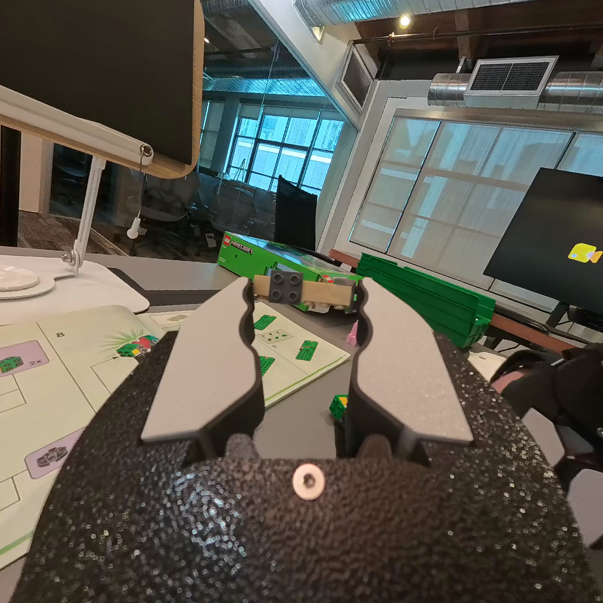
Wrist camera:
Depth reading at the spot at x=41, y=437? Use a full sentence.

The spot at x=41, y=437 lies at roughly 0.14 meters from the camera.

Please tell me the depth of the spot at x=159, y=197 as seen from the camera. Use a full sentence.

The spot at x=159, y=197 is at a depth of 2.79 meters.

Tell me if the spot at x=440, y=356 is farther away than the spot at x=387, y=96.

no

From the spot at x=109, y=462, how far is the spot at x=387, y=96? Use a full sentence.

The straight-line distance between the spot at x=109, y=462 and the spot at x=387, y=96 is 5.14 meters.

Which is farther from the spot the photo was taken from, the spot at x=109, y=462 or the spot at x=437, y=167? Use a full sentence.

Of the spot at x=109, y=462 and the spot at x=437, y=167, the one farther from the camera is the spot at x=437, y=167.

